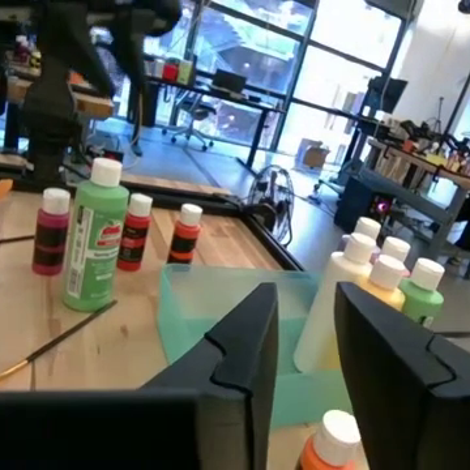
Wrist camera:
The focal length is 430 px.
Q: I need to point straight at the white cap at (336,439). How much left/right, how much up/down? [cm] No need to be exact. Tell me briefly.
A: That's 3 cm to the right and 15 cm down.
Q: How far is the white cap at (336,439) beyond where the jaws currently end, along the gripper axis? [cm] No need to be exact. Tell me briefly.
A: 10 cm from the fingertips.
